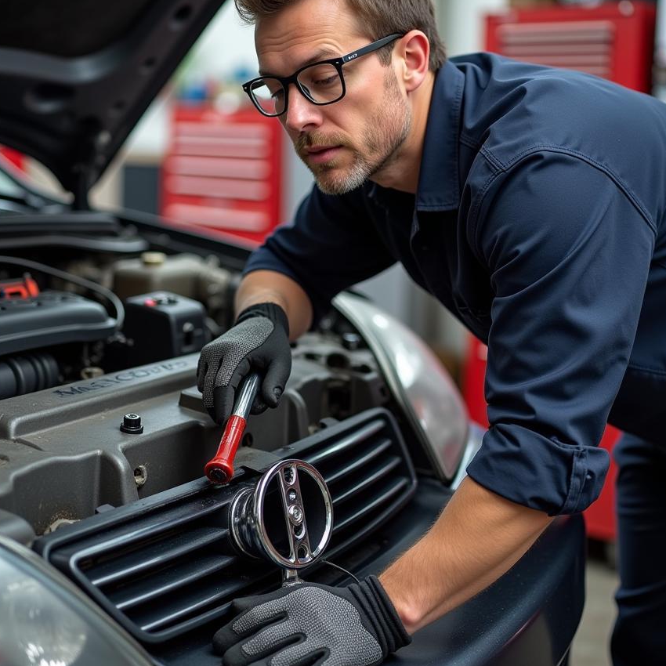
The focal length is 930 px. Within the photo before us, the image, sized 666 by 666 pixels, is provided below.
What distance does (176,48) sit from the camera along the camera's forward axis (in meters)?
1.80

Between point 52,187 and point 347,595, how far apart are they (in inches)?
223

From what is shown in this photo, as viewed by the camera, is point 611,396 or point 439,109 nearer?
point 611,396

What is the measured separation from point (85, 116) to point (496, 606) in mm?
1273

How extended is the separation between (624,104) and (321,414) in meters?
0.65

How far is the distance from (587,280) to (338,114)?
41 cm

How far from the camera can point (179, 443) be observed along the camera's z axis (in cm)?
118

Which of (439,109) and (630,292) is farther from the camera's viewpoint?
(439,109)

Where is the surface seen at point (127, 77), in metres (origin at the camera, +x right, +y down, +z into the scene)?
(-0.41, -0.50, 1.81)

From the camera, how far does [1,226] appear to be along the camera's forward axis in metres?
1.61

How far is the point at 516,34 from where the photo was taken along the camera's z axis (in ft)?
10.2

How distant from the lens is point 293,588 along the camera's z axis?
3.34 feet

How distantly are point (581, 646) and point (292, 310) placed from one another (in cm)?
131

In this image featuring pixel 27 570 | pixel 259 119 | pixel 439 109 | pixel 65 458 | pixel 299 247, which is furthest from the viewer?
pixel 259 119

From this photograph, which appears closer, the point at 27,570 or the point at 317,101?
the point at 27,570

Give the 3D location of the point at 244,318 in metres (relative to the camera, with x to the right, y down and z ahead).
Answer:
(-0.14, -0.02, 1.43)

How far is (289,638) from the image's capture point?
0.95 meters

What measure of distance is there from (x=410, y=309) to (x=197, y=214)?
123 cm

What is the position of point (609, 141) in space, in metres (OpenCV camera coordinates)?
(0.33, -0.23, 1.11)

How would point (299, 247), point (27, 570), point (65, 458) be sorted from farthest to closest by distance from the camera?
1. point (299, 247)
2. point (65, 458)
3. point (27, 570)

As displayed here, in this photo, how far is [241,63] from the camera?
17.1ft

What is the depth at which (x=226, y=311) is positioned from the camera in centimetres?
181

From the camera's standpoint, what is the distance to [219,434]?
4.05 feet
